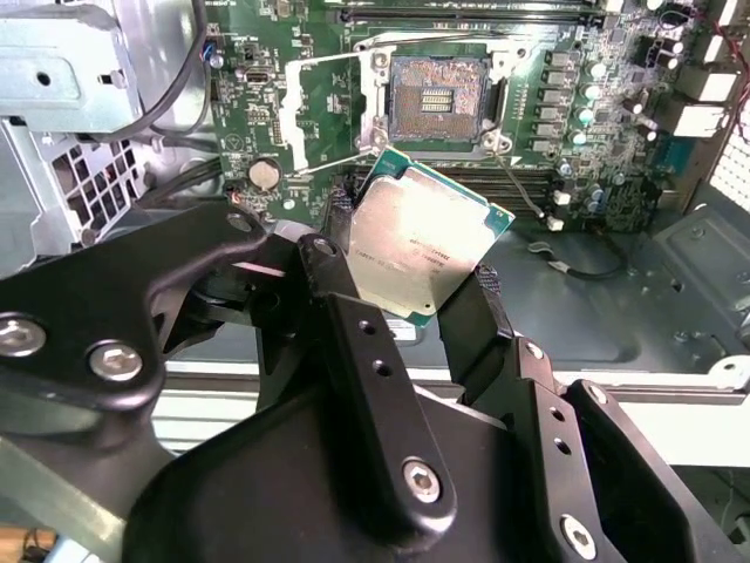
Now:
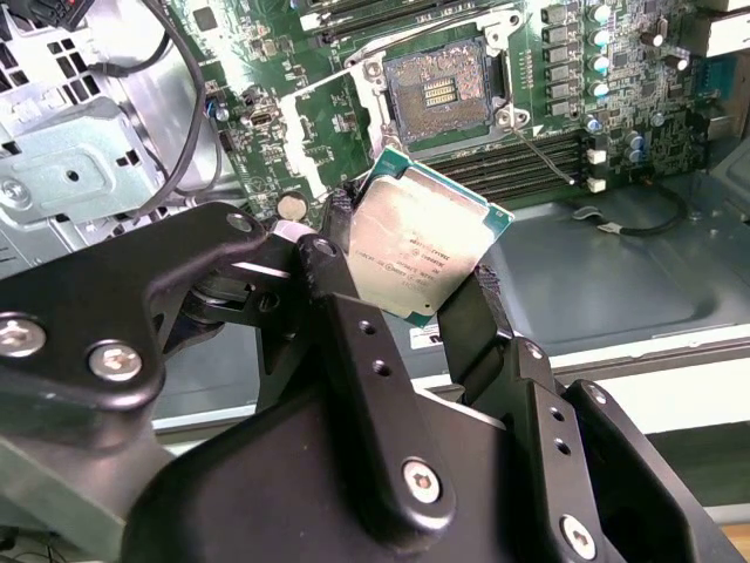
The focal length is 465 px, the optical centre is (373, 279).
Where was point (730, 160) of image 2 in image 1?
[672, 229]
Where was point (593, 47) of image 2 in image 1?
[582, 98]
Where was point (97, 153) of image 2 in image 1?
[80, 62]
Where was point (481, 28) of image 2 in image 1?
[490, 51]
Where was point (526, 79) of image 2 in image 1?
[518, 110]
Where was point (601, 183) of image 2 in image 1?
[559, 223]
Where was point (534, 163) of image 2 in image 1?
[505, 190]
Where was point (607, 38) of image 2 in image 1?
[596, 93]
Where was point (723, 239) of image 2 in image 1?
[652, 298]
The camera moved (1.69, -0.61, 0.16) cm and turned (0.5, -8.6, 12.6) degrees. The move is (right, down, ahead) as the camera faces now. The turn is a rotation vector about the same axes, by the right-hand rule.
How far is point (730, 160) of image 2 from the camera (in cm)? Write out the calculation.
Match in image 1: (672, 229)
Lens distortion: small
Corrected for the turn = (672, 229) rotated by (-0.5, 8.6, -12.6) degrees = (760, 148)
Shift in x = 760 − 730 = 30 px
Pixels from centre = 760 − 373 = 387 px
Depth = (focal length × move right − pixels from centre × move ahead) / shift = (465 × 1.69 − 387 × 0.16) / 30 = (785.85 − 61.92) / 30 = 723.93 / 30 = 24.1 cm
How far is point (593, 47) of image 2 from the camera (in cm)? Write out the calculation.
Match in image 1: (582, 98)
Lens distortion: small
Corrected for the turn = (582, 98) rotated by (-0.5, 8.6, -12.6) degrees = (622, 37)
Shift in x = 622 − 593 = 29 px
Pixels from centre = 622 − 373 = 249 px
Depth = (focal length × move right − pixels from centre × move ahead) / shift = (465 × 1.69 − 249 × 0.16) / 29 = (785.85 − 39.84) / 29 = 746.01 / 29 = 25.7 cm
